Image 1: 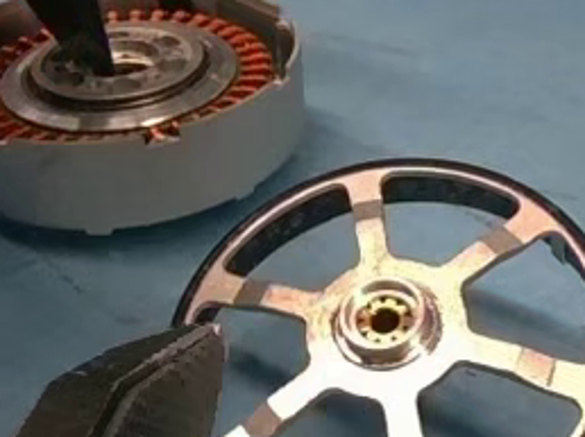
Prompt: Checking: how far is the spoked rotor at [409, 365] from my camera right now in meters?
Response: Approximately 0.162 m.

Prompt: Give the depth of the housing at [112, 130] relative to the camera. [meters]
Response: Approximately 0.233 m.

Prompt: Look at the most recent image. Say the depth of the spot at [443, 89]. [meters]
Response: It's about 0.291 m away.

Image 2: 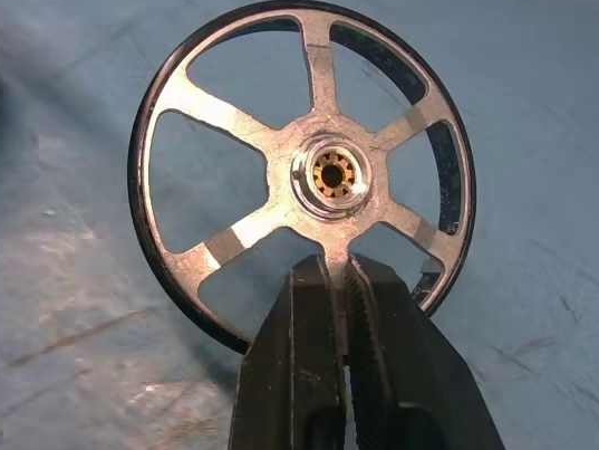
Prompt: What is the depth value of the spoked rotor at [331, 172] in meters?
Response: Somewhere near 0.102 m.

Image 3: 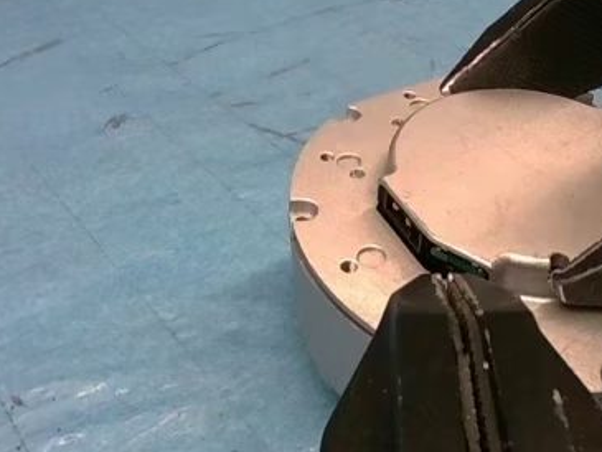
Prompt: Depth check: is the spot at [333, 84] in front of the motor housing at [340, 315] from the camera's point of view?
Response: No.

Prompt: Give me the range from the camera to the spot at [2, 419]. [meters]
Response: Close to 0.139 m.

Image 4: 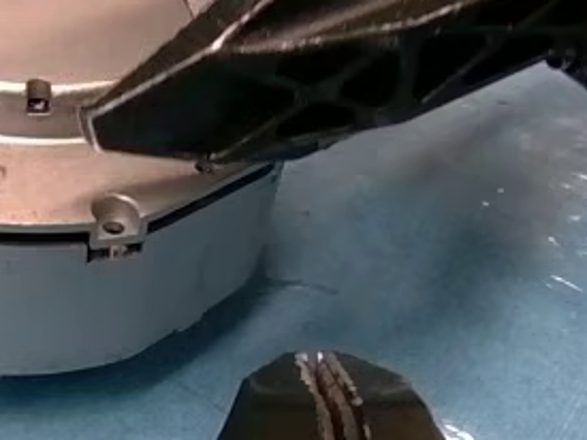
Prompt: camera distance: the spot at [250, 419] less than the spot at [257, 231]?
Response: Yes.

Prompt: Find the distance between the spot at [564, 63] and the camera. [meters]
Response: Maybe 0.133 m.

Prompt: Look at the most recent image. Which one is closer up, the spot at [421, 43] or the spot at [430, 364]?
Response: The spot at [421, 43] is closer to the camera.

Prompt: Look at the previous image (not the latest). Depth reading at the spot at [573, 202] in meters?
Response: Maybe 0.117 m.

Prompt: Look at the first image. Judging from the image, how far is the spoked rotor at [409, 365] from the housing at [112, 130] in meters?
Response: It comes to 0.108 m.

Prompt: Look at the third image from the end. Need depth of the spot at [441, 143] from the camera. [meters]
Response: 0.114 m, roughly.

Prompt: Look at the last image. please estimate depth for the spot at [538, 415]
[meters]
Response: Approximately 0.148 m.

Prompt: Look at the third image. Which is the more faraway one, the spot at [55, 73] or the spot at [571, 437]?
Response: The spot at [55, 73] is further.

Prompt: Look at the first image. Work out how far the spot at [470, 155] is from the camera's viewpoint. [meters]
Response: About 0.262 m from the camera.

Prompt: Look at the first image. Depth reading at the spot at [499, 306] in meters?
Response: That's 0.208 m.

